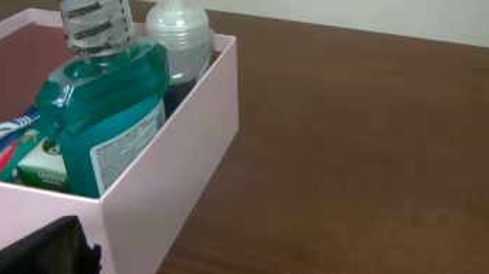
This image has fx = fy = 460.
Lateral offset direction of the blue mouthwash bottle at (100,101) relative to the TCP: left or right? left
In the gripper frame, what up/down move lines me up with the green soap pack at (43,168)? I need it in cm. down 13
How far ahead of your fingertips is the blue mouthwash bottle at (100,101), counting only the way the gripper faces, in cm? 13
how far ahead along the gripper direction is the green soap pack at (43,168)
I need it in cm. 19
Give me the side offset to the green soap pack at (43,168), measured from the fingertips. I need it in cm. left 19
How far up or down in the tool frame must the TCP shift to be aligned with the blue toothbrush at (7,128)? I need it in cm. down 12
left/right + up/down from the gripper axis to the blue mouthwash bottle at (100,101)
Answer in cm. left 11; down 4
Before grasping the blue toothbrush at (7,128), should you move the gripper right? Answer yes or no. No
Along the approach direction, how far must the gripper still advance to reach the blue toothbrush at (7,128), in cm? 24
